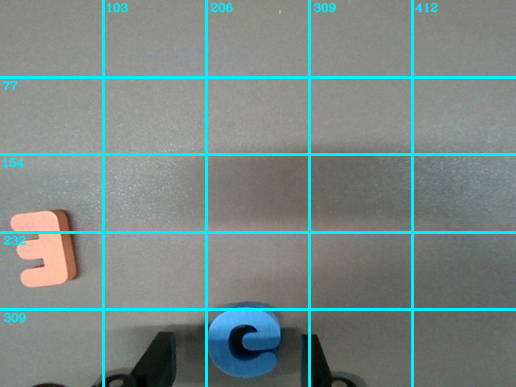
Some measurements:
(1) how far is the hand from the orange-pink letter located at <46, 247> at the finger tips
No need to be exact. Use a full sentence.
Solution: From the end effector fingertips to the orange-pink letter located at <46, 247> it is 10 cm.
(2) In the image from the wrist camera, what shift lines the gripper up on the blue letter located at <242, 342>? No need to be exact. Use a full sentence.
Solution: To line the gripper up with the blue letter located at <242, 342>, it should move 0 cm to the right and 1 cm up.
